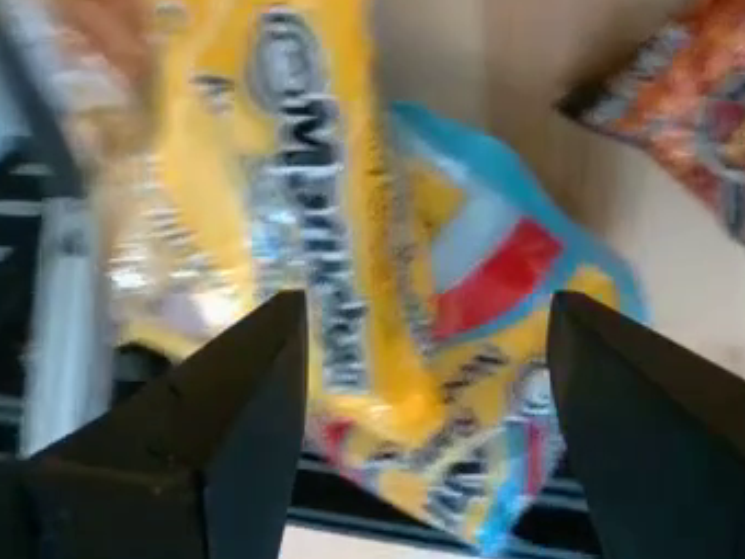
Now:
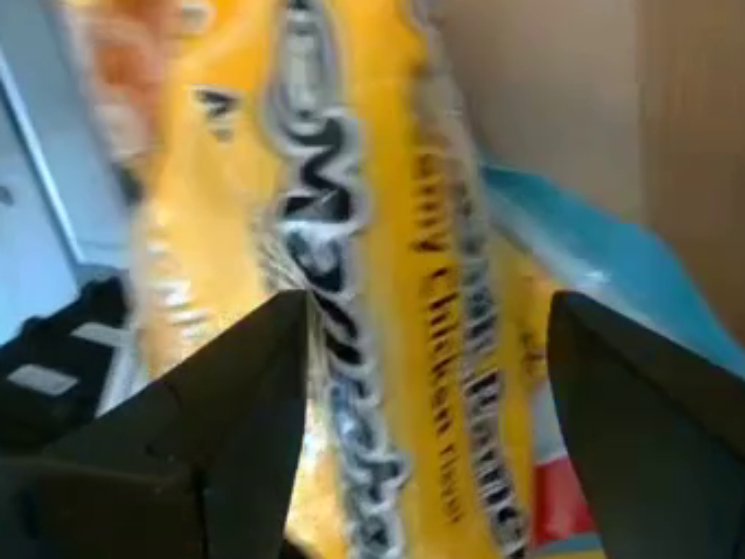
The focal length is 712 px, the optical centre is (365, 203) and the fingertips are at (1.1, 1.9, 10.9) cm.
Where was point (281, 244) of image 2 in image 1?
[275, 182]
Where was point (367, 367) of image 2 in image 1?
[342, 253]
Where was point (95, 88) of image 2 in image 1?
[49, 56]
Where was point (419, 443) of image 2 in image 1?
[376, 295]
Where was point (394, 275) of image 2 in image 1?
[360, 193]
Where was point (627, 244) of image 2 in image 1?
[482, 147]
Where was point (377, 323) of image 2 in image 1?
[351, 225]
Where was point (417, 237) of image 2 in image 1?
[369, 167]
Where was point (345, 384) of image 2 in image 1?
[324, 266]
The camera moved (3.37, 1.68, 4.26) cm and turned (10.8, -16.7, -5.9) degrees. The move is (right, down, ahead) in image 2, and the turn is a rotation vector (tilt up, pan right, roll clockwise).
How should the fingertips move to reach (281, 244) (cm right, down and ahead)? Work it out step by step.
Same point in image 1: (275, 182)
Lens distortion: small
Corrected for the turn = (275, 182) rotated by (-10.8, 16.7, 5.9) degrees = (480, 320)
Disparity in x = 480 − 281 = 199 px
Pixels from centre = 480 − 365 = 115 px
Depth = (focal length × move right − pixels from centre × move ahead) / disparity = (712 × 3.37 − 115 × 4.26) / 199 = (2399.44 − 489.9) / 199 = 1909.54 / 199 = 9.6 cm
Right of the camera = (x − centre x) × depth / focal length = (281 − 365) × 9.6 / 712 = -1.1 cm
Down from the camera = (y − centre y) × depth / focal length = (244 − 203) × 9.6 / 712 = 0.6 cm
From the fingertips = (right, down, depth) − fingertips = (-1.1, 0.6, 9.6) − (1.1, 1.9, 10.9) = (-2.2, -1.3, -1.3) cm
Between the fingers? maybe
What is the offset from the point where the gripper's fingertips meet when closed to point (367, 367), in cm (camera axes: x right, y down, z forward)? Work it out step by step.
Same point in image 1: (342, 253)
Lens distortion: small
Corrected for the turn = (342, 253) rotated by (-10.8, 16.7, 5.9) degrees = (544, 405)
Disparity in x = 544 − 367 = 177 px
Pixels from centre = 544 − 365 = 179 px
Depth = (focal length × move right − pixels from centre × move ahead) / disparity = (712 × 3.37 − 179 × 4.26) / 177 = (2399.44 − 762.54) / 177 = 1636.9 / 177 = 9.2 cm
Right of the camera = (x − centre x) × depth / focal length = (367 − 365) × 9.2 / 712 = 0.0 cm
Down from the camera = (y − centre y) × depth / focal length = (367 − 203) × 9.2 / 712 = 2.1 cm
From the fingertips = (right, down, depth) − fingertips = (0.0, 2.1, 9.2) − (1.1, 1.9, 10.9) = (-1.1, 0.2, -1.7) cm
Between the fingers? yes
